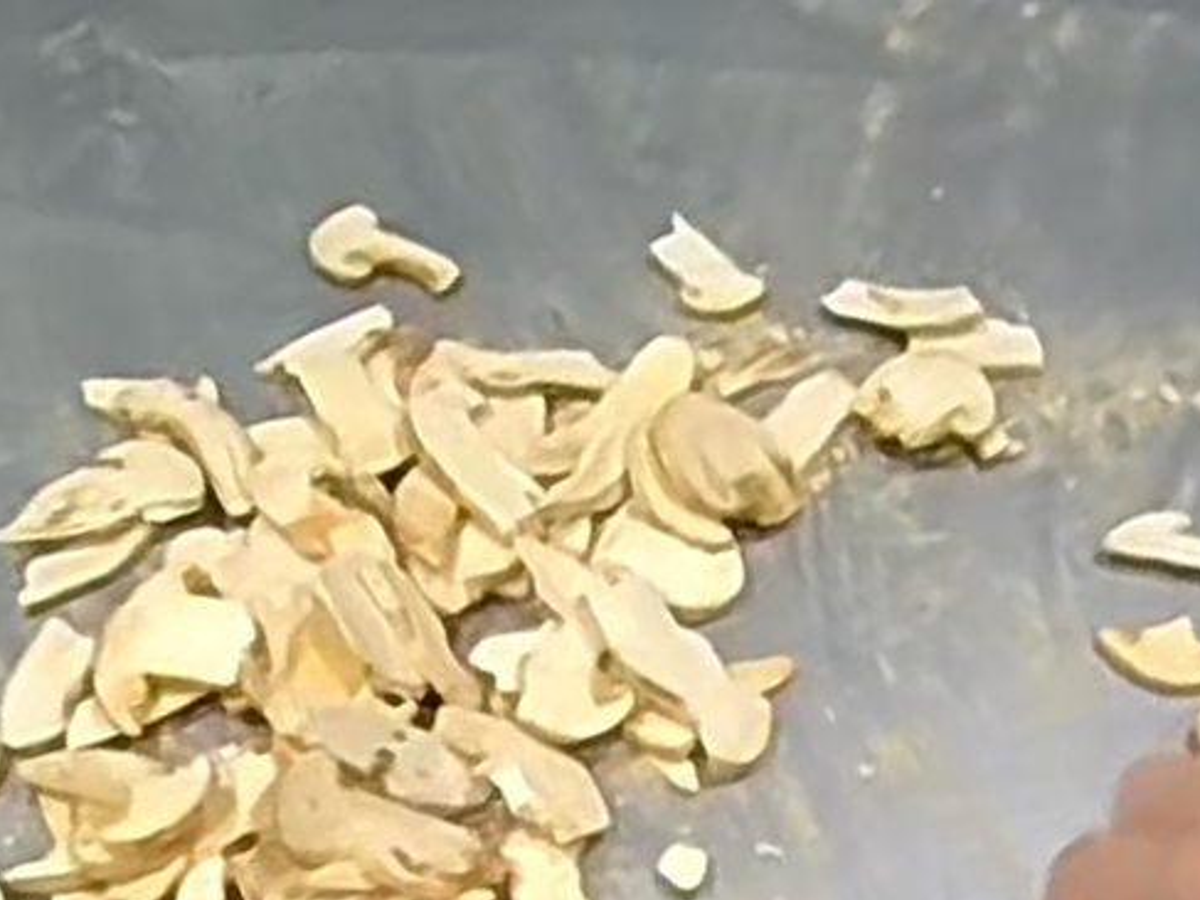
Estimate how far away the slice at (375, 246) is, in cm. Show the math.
Endpoints: (323, 218), (445, 295)
Actual span ≈ 4.8 cm
Span in pixels = √((445 - 323)² + (295 - 218)²) = 144 px
Focal length ≈ 1890 px
Distance = focal length · actual span / span in pixels = 1890 · 4.8 / 144 = 63.0 cm
